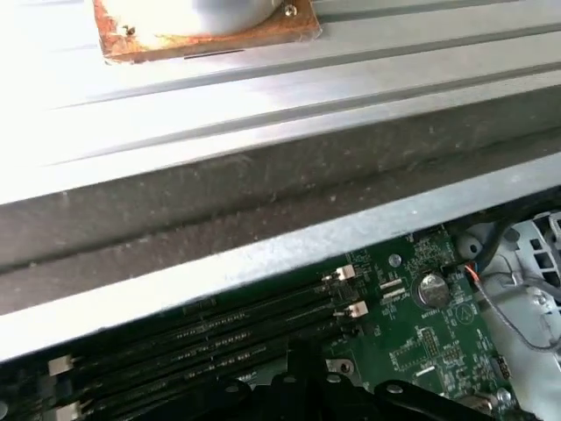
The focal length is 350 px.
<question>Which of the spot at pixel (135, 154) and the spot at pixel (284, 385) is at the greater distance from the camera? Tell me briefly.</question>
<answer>The spot at pixel (135, 154) sits farther back.</answer>
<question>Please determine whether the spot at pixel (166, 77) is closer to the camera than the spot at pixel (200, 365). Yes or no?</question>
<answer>no</answer>
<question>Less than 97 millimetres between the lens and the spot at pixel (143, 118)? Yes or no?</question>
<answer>no</answer>
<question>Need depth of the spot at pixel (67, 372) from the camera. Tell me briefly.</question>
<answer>It's roughly 153 millimetres from the lens.</answer>
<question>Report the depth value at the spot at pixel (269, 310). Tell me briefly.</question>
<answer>The depth is 189 millimetres.</answer>
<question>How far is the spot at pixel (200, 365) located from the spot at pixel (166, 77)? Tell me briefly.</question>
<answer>Best guess: 187 millimetres.</answer>
